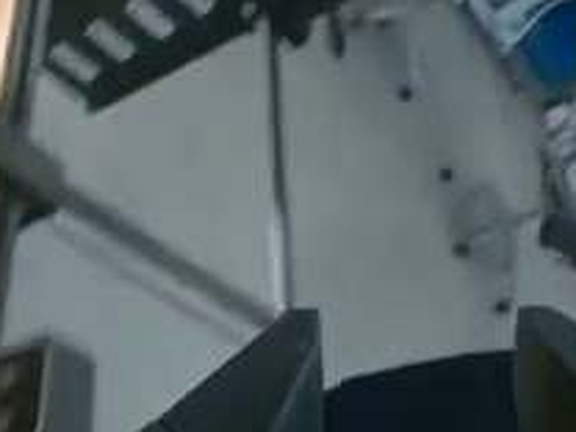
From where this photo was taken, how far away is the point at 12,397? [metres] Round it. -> Its depth is about 0.34 m.
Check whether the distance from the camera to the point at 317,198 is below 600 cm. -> yes
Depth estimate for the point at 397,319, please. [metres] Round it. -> Roughly 2.96 m.
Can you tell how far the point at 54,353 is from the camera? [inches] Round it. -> The depth is 14 in.
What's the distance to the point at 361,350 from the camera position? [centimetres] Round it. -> 265 cm or so.
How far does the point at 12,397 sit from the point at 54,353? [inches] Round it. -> Just about 1 in.
